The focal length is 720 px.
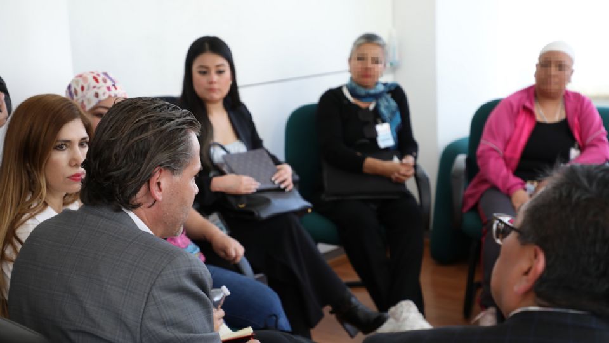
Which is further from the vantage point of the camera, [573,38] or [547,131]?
[573,38]

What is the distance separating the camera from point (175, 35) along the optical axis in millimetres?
3795

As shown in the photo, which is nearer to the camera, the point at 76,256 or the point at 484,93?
the point at 76,256

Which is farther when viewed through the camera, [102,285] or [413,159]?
[413,159]

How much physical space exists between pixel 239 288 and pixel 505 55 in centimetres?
334

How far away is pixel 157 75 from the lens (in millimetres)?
3736

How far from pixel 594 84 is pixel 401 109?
5.46 ft

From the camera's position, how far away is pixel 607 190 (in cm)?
121

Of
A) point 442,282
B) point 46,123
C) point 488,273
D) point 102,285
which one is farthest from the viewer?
point 442,282

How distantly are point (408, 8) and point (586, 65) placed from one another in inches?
50.1

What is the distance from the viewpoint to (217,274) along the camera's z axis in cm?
268

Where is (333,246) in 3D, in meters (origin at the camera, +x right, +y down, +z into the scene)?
(0.20, 0.52, 4.95)

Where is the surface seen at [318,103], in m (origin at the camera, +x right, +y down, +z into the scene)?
(0.08, -0.38, 4.08)

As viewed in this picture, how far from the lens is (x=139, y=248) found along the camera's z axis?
1483 mm

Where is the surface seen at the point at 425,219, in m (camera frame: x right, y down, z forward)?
(0.65, 0.25, 3.84)

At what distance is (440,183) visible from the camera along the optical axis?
182 inches

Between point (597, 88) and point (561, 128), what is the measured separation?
130cm

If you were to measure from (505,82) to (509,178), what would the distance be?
167cm

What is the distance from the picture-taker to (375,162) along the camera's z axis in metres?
3.86

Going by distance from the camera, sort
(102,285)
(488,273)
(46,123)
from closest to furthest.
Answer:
(102,285)
(46,123)
(488,273)

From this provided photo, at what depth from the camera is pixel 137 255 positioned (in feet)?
4.83

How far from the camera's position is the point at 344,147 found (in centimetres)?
389

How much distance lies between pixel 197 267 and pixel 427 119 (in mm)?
3690
